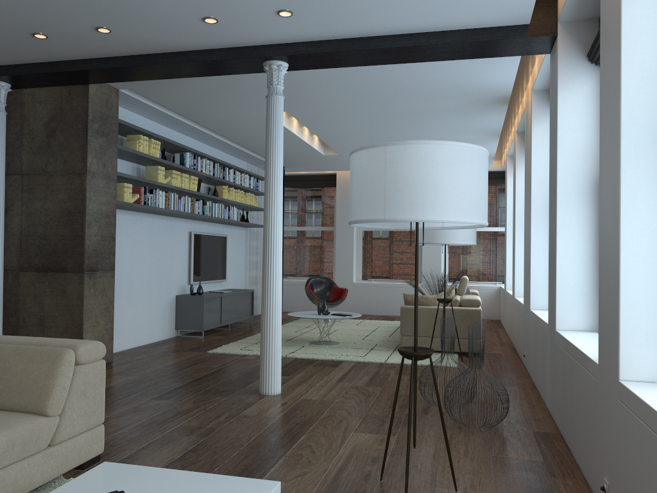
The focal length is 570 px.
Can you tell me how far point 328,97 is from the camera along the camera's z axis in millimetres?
6436

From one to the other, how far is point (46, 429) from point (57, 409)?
0.11m

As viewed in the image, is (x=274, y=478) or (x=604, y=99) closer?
(x=604, y=99)

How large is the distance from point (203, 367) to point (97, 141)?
2.61 meters

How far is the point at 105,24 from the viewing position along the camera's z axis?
447 cm

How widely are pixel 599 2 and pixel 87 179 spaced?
4783 mm

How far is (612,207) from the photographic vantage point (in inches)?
103

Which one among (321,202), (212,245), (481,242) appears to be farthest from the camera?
(321,202)

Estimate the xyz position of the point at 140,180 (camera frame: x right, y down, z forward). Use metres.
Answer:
(-2.21, -0.77, 6.68)

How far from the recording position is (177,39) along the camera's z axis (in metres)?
4.76

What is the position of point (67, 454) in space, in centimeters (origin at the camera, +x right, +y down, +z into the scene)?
(-136, 108, 297)

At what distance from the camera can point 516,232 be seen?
799 centimetres

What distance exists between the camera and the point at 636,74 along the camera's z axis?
8.15ft

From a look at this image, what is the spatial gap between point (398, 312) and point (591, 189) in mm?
7734

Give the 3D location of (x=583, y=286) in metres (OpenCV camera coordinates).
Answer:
(1.89, 0.30, 4.22)

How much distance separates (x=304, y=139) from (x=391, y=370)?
166 inches

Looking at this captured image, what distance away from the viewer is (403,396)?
4.92 metres

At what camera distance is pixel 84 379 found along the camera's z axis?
3092mm

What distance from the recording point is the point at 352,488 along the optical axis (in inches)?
116

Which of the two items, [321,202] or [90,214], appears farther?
[321,202]

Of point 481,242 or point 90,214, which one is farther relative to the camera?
point 481,242

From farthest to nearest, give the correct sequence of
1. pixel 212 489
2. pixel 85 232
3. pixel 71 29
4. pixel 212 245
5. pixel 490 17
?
1. pixel 212 245
2. pixel 85 232
3. pixel 71 29
4. pixel 490 17
5. pixel 212 489

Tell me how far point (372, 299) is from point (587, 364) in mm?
8771
